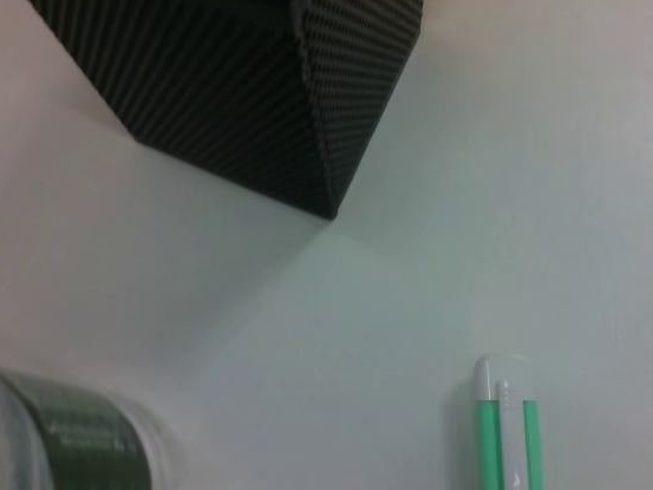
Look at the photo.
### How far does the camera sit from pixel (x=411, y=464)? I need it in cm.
19.5

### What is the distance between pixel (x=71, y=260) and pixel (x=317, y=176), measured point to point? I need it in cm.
8.7

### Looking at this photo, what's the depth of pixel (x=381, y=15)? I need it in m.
0.177

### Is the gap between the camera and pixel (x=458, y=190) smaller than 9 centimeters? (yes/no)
No.

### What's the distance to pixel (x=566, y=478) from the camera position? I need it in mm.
190

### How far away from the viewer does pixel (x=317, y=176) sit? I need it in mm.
186

